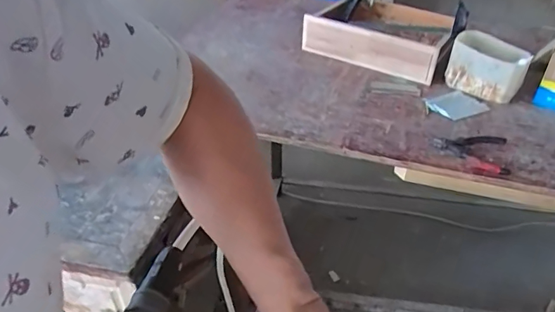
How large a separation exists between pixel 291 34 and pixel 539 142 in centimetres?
75.0

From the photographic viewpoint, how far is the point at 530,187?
31.91 inches

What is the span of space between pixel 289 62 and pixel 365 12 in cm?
42.5

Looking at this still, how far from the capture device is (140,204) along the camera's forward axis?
972 millimetres

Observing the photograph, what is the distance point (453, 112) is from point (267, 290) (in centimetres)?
88.9

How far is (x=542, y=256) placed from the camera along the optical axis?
5.420 feet

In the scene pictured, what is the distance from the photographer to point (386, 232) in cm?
195.4

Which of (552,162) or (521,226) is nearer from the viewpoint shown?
(552,162)

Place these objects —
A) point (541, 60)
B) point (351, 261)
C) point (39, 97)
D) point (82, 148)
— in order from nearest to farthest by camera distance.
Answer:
point (39, 97) < point (82, 148) < point (541, 60) < point (351, 261)

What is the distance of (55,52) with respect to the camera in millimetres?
249

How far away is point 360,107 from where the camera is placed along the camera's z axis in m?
1.018

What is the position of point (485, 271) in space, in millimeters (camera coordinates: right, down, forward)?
(878, 488, 1767)

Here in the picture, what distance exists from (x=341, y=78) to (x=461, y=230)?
111.0cm

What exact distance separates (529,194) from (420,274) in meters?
1.154

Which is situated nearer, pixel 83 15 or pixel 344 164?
pixel 83 15

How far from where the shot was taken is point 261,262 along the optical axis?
33.9cm

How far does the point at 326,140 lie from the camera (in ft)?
2.966

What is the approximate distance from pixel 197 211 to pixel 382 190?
166.4 centimetres

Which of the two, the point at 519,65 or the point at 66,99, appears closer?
the point at 66,99

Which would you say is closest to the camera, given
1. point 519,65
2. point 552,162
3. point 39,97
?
point 39,97

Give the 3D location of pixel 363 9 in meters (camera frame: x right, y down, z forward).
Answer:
(0.287, -0.484, 1.482)

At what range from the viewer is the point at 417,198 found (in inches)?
74.76

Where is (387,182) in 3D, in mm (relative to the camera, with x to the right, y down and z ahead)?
(500, 120, 1971)
